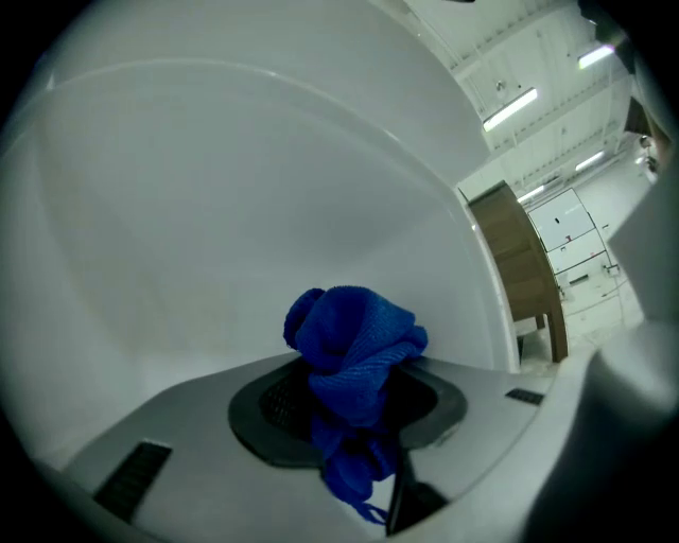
What is the true 3D distance from point 221,343 to point 379,364? Answer in cm. Tell me briefly.
Around 15.2 cm, point to point.
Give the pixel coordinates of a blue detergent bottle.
The camera can't see the blue detergent bottle from here.
Find the cloth and give the pixel.
355,350
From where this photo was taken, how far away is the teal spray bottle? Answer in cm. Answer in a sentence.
I can't tell, because I don't see any teal spray bottle.
